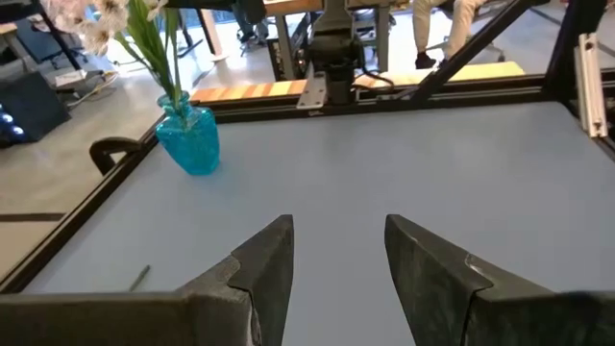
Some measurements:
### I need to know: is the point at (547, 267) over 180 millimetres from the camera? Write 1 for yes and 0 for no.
1

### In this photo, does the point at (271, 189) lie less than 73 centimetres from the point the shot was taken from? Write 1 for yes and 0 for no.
1

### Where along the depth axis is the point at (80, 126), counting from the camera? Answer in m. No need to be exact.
Approx. 2.91 metres.

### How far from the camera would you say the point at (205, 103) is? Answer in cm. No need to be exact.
Approx. 69 centimetres.

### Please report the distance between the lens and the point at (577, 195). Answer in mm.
Approx. 360 millimetres.

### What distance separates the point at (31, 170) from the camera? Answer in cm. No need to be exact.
Approx. 239 centimetres.

